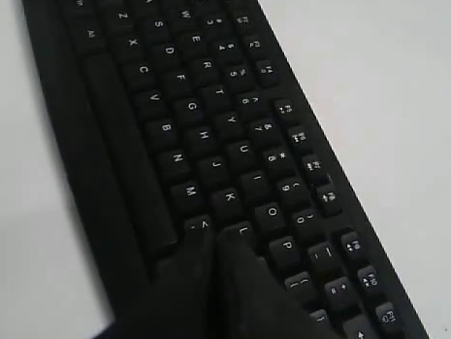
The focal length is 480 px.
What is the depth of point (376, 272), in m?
0.25
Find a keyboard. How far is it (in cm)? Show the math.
Position in the image: (185, 126)
Edge pixels: (94, 259), (327, 140)
Size in pixels = sqrt((327 - 94)^2 + (259 - 140)^2) = 262 px
Physical size ≈ 14.7 cm
Distance from the camera = focal length * physical size / size in pixels = 480 * 14.7 / 262 = 26.9 cm
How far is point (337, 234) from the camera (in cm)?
25.8
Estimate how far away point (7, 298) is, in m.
0.22
